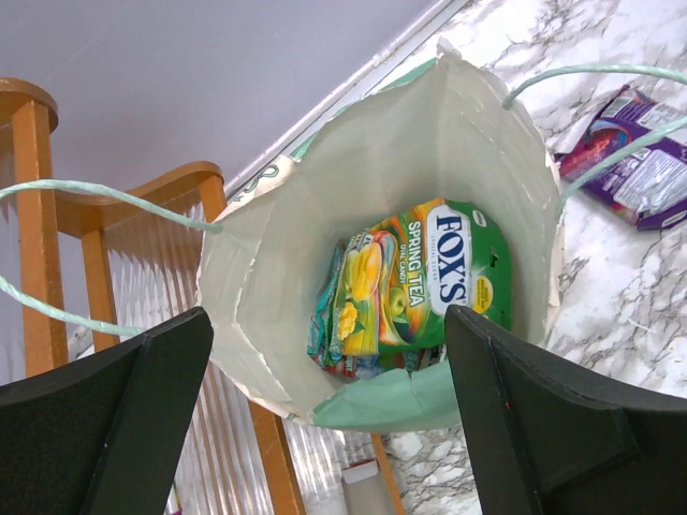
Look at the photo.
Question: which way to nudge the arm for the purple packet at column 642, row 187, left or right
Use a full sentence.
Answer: To center on the purple packet at column 642, row 187, the arm must translate right.

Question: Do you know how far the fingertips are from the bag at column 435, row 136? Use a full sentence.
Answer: From the end effector fingertips to the bag at column 435, row 136 it is 0.22m.

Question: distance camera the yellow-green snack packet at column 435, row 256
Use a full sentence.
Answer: In camera coordinates, the yellow-green snack packet at column 435, row 256 has a depth of 0.32m.

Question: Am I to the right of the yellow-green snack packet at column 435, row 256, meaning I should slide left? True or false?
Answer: false

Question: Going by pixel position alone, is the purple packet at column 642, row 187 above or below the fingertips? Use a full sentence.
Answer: In the 2D image, the purple packet at column 642, row 187 is above the fingertips.

